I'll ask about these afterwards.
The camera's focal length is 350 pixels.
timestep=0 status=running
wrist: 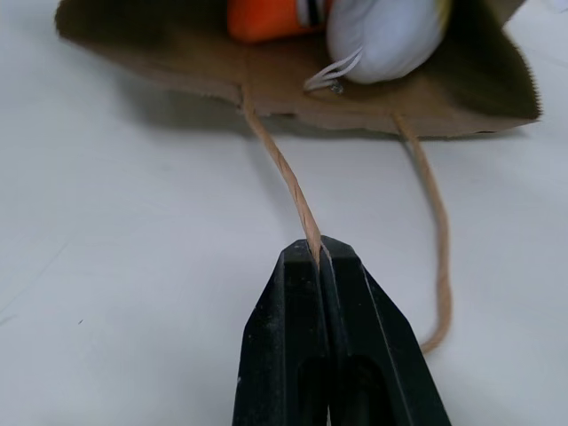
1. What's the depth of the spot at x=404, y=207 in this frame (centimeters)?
14.8 centimeters
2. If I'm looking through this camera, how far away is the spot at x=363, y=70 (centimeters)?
15.7 centimeters
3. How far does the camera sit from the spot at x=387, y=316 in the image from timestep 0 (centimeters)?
6.6 centimeters
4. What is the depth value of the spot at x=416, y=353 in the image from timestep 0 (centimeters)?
6.1 centimeters
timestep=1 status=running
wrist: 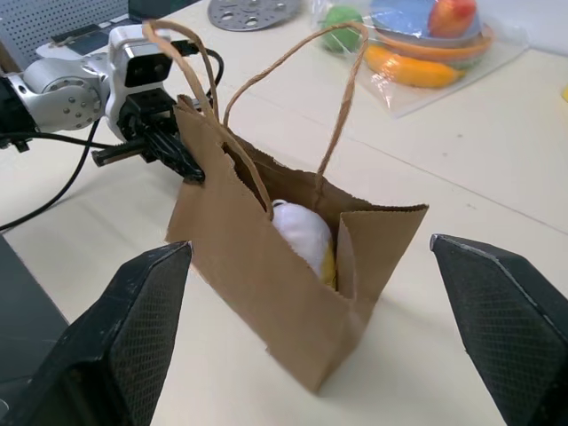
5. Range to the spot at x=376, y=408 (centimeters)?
24.5 centimeters
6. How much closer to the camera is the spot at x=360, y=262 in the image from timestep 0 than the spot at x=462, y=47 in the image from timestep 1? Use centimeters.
44.1 centimeters
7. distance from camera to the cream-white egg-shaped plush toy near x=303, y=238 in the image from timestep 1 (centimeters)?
20.3 centimeters
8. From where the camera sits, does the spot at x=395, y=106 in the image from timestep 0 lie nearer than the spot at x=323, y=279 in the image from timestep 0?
No
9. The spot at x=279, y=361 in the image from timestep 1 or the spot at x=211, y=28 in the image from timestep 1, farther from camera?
The spot at x=211, y=28 in the image from timestep 1
